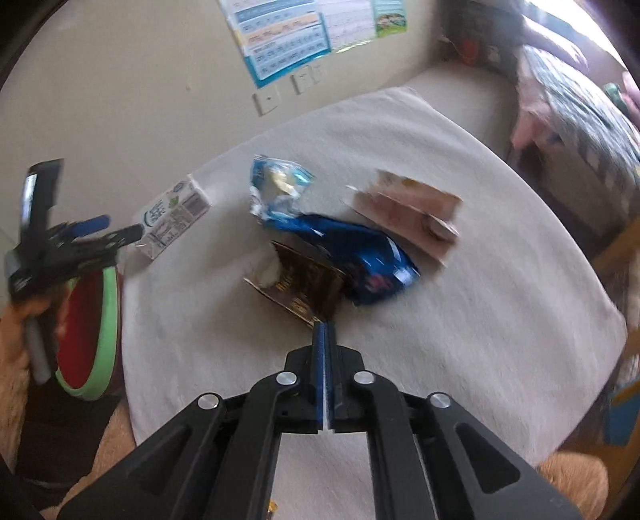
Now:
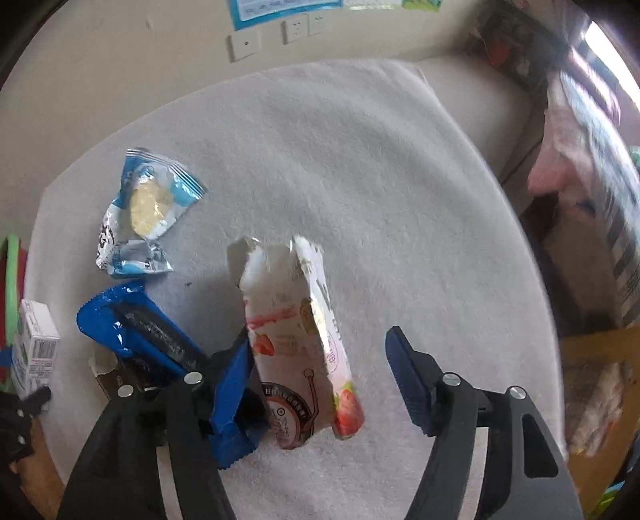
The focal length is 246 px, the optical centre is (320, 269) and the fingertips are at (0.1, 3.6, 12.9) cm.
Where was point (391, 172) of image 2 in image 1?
[417, 150]
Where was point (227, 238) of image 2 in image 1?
[336, 199]
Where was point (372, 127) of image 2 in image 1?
[398, 131]
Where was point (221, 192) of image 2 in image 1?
[324, 178]
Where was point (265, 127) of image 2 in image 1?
[335, 142]
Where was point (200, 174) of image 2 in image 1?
[308, 169]
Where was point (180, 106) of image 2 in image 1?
[261, 140]
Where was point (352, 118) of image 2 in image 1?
[384, 128]
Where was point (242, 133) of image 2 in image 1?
[322, 148]
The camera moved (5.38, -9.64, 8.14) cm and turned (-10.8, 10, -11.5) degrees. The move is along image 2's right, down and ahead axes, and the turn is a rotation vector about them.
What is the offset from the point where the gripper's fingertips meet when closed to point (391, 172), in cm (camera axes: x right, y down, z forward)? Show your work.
Same point in image 1: (417, 150)
Lens distortion: too large to triangulate
Depth by eye ≈ 15.9 cm
Right of the camera ≈ 5.0 cm
Down from the camera ≈ -6.9 cm
From the fingertips = (right, down, depth) − fingertips = (5.0, -6.9, 15.9) − (0.1, 3.6, 12.9) = (4.9, -10.5, 3.0) cm
Between the fingers? no
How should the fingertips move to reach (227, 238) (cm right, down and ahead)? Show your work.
Same point in image 1: (336, 199)
Lens distortion: small
With the camera's turn undone = (336, 199) rotated by (10.8, -10, 11.5) degrees = (312, 146)
Shift in y = 146 − 238 = -92 px
Pixels from centre = 146 − 269 = -123 px
Depth = (focal length × move down − pixels from centre × move ahead) / shift = (246 × (-9.64) − (-123) × 8.14) / (-92) = (-2371.44 − (-1001.22)) / (-92) = -1370.22 / (-92) = 14.9 cm
Right of the camera ≈ -6.0 cm
Down from the camera ≈ -2.0 cm
From the fingertips = (right, down, depth) − fingertips = (-6.0, -2.0, 14.9) − (0.1, 3.6, 12.9) = (-6.1, -5.6, 2.0) cm
Between the fingers? no
